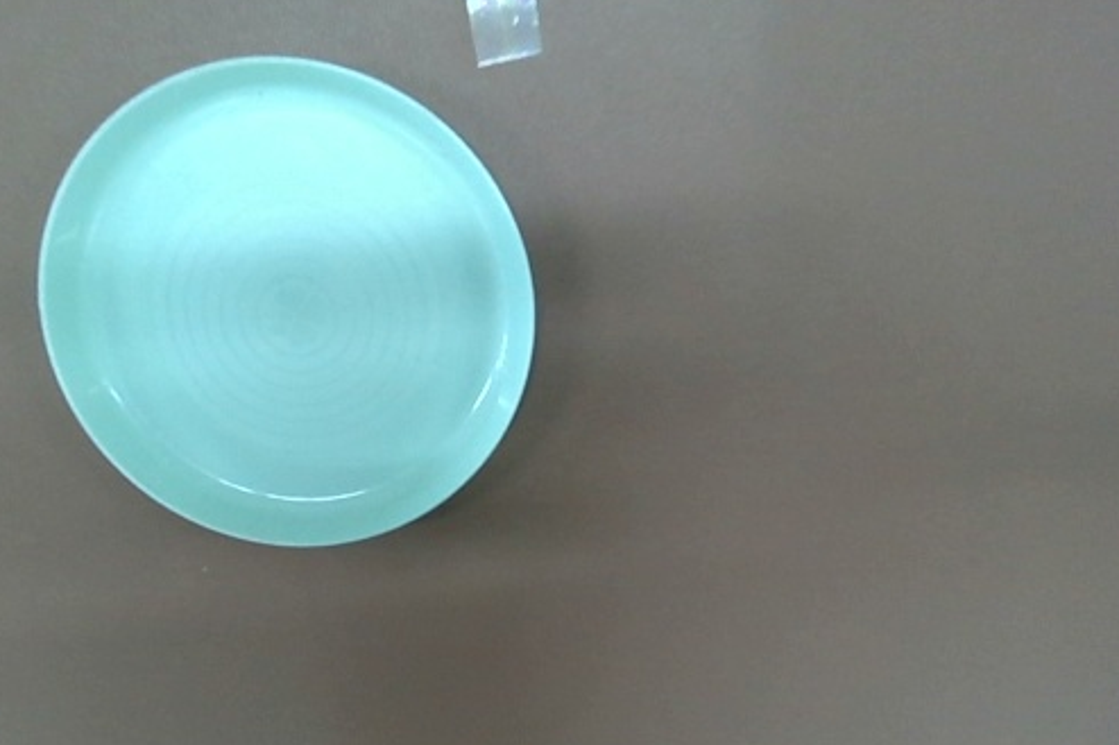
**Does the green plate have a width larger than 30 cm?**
No

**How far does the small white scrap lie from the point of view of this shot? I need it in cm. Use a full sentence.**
In camera coordinates, the small white scrap has a depth of 30.9 cm.

